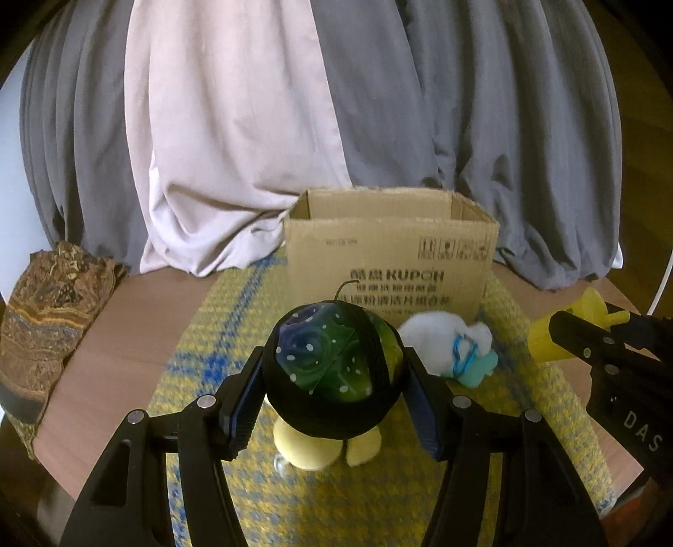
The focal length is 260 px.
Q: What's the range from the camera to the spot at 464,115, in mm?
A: 408 millimetres
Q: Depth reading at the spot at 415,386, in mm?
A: 87 millimetres
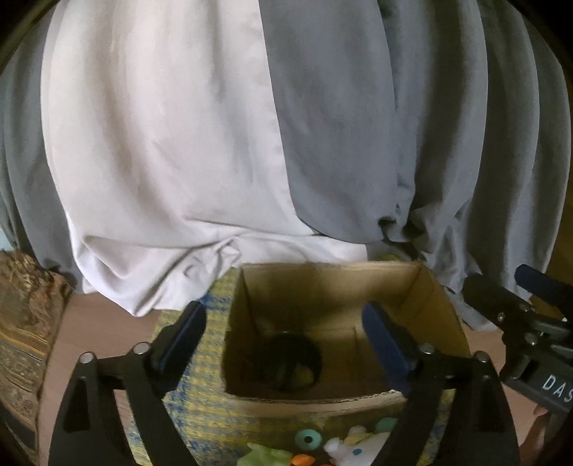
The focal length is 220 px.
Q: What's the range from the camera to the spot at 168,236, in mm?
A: 337 millimetres
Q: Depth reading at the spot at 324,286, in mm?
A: 271 millimetres
